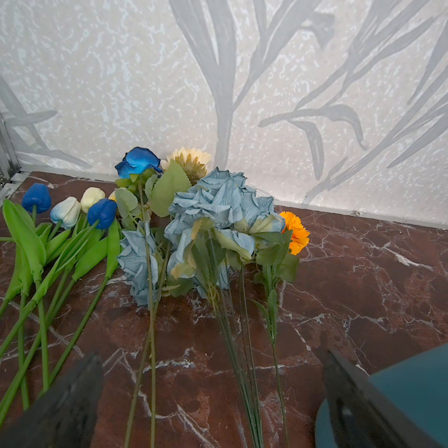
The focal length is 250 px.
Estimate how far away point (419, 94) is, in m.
0.419
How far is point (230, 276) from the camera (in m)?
0.363
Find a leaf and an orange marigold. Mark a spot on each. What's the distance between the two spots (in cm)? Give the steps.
Leaf: at (174, 182), depth ~ 39.2 cm
Orange marigold: at (299, 241), depth ~ 38.4 cm
Gap in the image plane ~ 21.0 cm
Depth gap = 39.2 - 38.4 = 0.8 cm
Straight-line distance = sqrt(gap in the image plane**2 + depth gap**2) = sqrt(21.0**2 + 0.8**2) = 21.0 cm
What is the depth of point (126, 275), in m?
0.285
